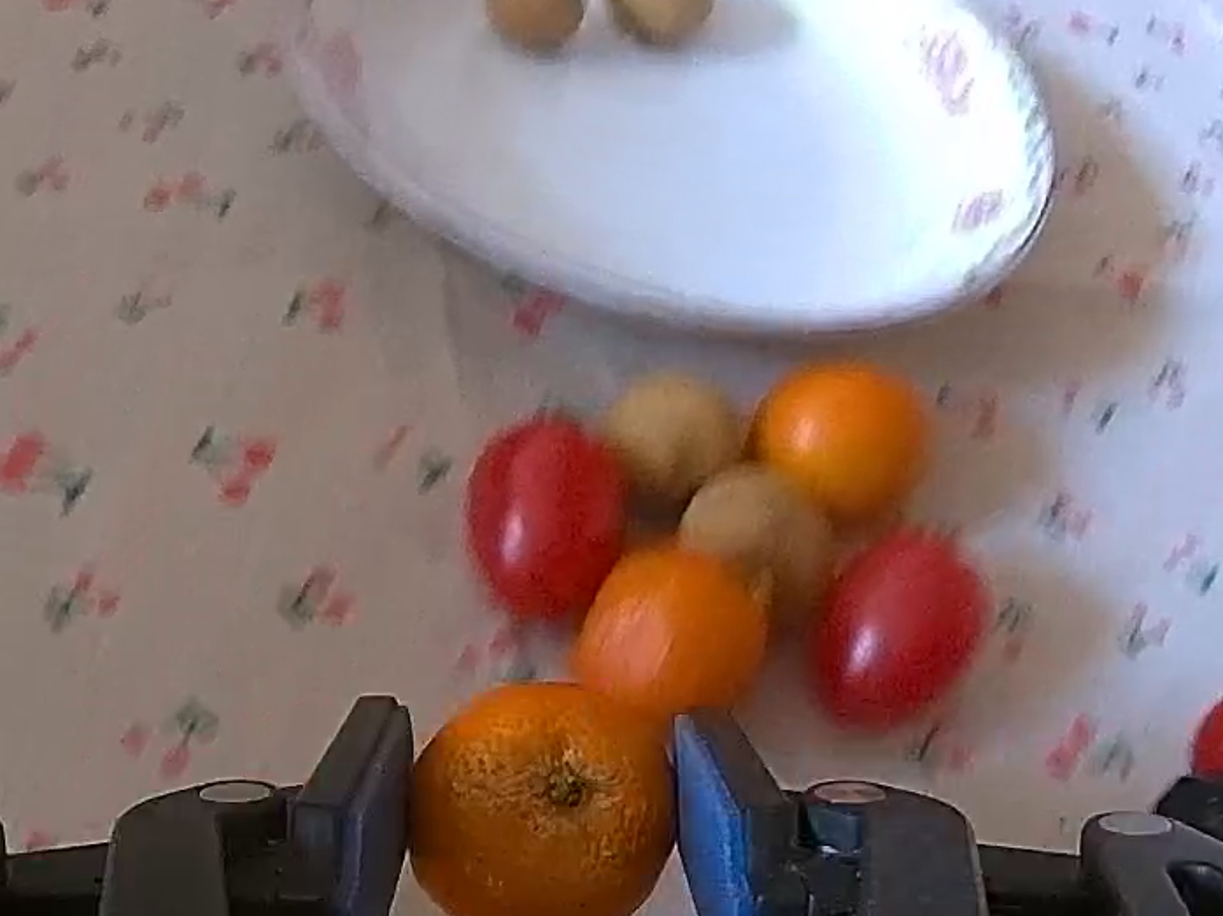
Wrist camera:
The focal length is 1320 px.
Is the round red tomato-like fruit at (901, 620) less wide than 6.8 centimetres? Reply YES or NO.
YES

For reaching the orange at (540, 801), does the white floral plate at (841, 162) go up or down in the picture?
Down

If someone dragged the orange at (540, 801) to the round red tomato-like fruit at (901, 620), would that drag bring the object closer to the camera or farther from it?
Farther

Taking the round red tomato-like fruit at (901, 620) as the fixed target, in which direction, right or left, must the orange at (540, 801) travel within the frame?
Right

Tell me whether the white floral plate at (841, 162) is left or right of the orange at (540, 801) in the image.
Right

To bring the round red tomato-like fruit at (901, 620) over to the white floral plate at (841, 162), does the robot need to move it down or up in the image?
Up

